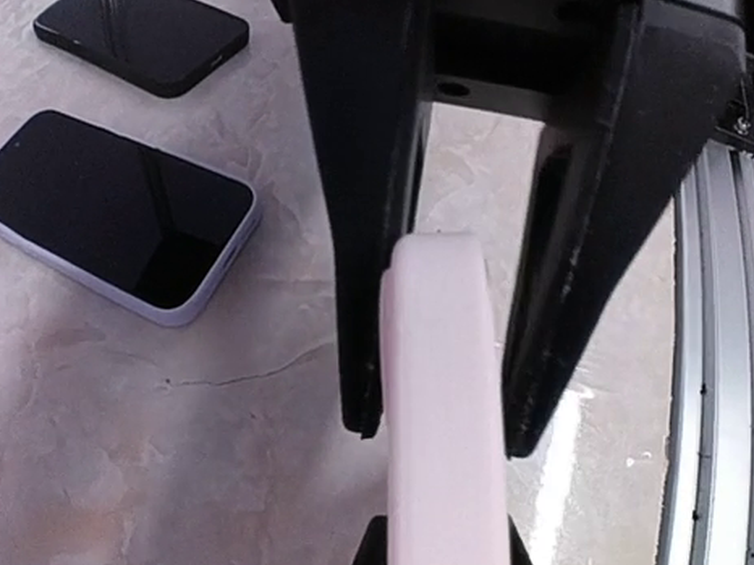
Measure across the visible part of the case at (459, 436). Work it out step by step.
Physical span ≈ 1.3 cm
Opposite edges: (389, 438), (502, 436)
Span in the image = √((502 − 389)² + (438 − 436)²) = 113 px
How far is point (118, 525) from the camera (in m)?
0.16
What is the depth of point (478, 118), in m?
0.31
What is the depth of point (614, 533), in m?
0.19
